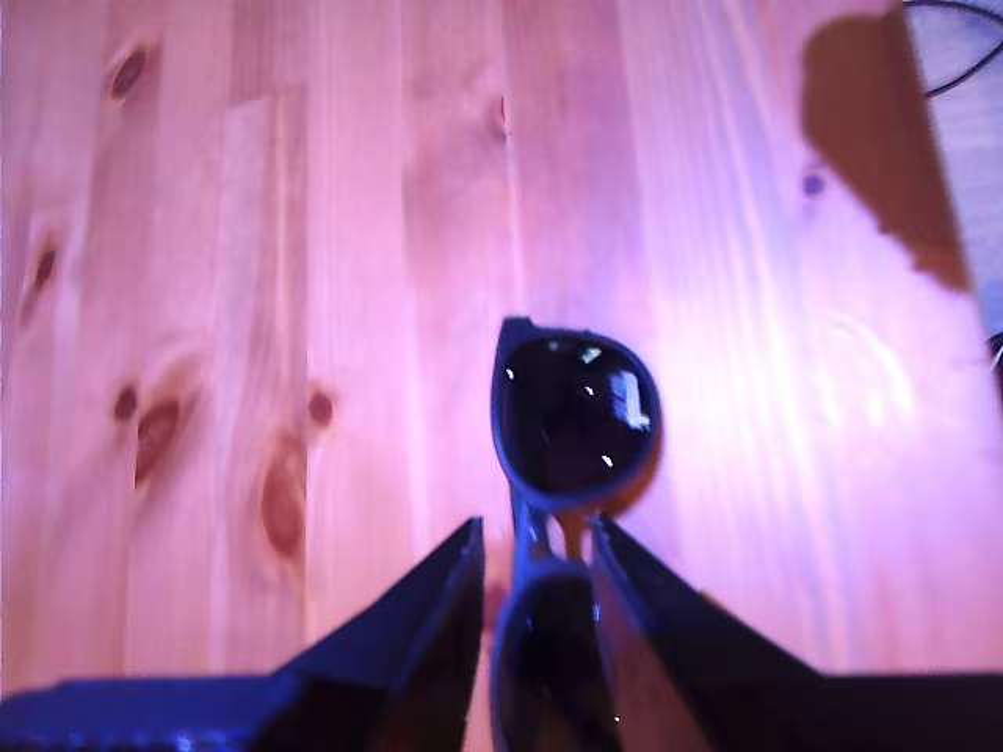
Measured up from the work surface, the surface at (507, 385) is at 2.6 cm.
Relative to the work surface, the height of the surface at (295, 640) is 0.0 cm.
